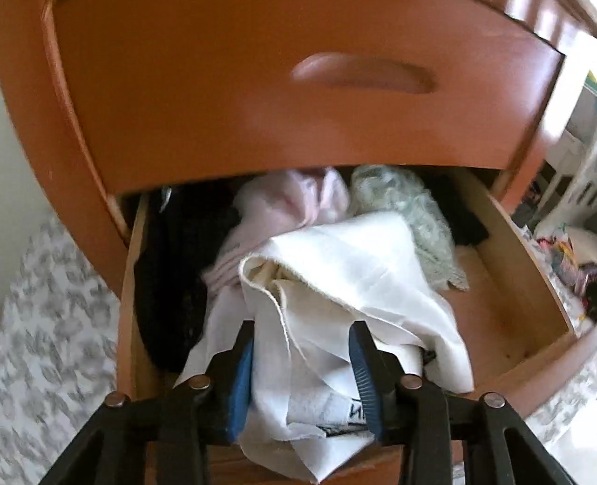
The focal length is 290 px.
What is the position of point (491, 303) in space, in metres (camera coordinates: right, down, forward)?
(0.205, 0.062, 0.249)

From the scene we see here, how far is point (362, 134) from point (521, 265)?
0.209 metres

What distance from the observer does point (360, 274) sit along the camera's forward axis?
0.155 metres

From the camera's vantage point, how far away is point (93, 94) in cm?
11.6

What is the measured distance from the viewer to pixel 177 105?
0.461 ft

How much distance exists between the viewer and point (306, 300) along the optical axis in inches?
5.18

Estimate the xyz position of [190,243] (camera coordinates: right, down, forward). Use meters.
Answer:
(-0.077, 0.000, 0.194)

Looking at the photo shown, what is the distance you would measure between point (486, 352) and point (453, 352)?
12.7 centimetres

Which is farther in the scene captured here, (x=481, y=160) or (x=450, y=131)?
(x=481, y=160)

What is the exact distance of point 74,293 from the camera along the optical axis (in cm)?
39.8

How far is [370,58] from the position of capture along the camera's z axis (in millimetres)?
141

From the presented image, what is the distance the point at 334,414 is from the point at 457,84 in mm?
219

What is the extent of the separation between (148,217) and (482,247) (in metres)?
0.342

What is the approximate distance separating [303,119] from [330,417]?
0.540 feet

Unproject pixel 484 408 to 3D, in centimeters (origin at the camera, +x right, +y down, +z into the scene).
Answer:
(5.0, 4.4, 5.5)

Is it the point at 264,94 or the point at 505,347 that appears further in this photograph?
the point at 505,347

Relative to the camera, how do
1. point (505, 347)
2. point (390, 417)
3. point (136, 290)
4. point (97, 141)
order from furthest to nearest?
point (505, 347)
point (136, 290)
point (97, 141)
point (390, 417)

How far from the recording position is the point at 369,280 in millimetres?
154

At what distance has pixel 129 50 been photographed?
10.6 centimetres

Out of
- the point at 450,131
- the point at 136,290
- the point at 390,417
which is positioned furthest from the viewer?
the point at 450,131

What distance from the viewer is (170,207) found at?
21.1 centimetres

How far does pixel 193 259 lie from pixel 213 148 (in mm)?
78

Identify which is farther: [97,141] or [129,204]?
[129,204]
